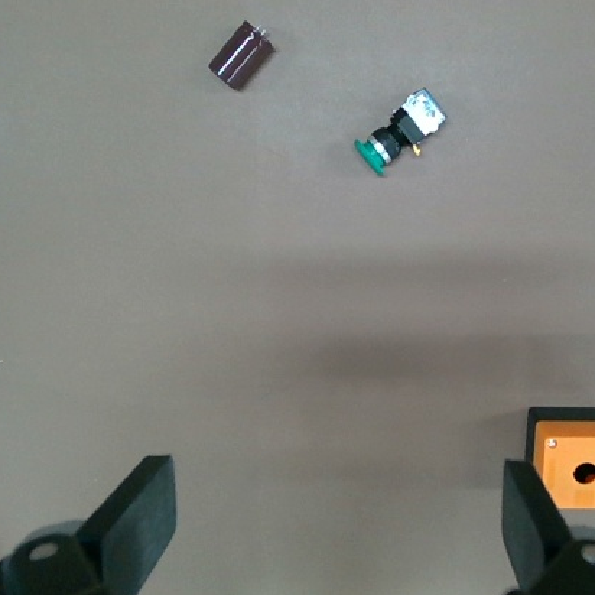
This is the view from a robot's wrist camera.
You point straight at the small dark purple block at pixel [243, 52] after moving 102 mm left and 205 mm up.
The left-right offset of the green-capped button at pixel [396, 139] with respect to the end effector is 28 mm right.
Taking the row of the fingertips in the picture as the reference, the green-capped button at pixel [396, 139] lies above it.
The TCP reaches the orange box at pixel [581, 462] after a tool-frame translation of 195 mm right, 154 mm down and 320 mm forward.
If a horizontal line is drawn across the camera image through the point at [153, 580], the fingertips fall above it.
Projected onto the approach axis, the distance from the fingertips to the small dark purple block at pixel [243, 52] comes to 334 mm.
